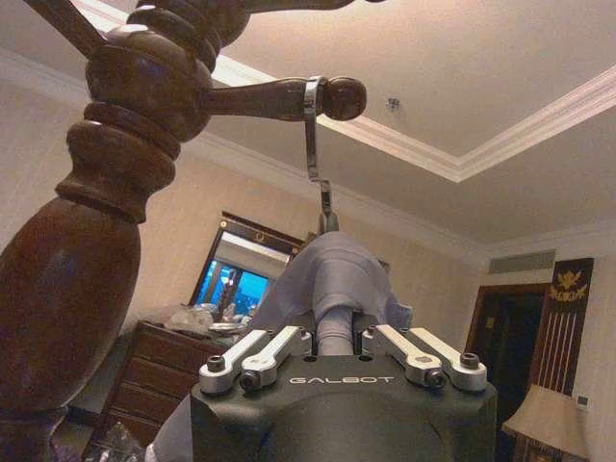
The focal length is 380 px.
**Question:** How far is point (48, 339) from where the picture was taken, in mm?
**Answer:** Around 217 mm.

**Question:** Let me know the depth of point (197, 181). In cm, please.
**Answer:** Roughly 332.4 cm from the viewpoint.

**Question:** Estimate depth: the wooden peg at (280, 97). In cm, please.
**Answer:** I'd say 25.9 cm.

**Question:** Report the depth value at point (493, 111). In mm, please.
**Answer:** Close to 2098 mm.

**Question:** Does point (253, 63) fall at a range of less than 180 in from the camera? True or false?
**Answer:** true

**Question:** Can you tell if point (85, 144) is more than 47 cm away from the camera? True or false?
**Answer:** false

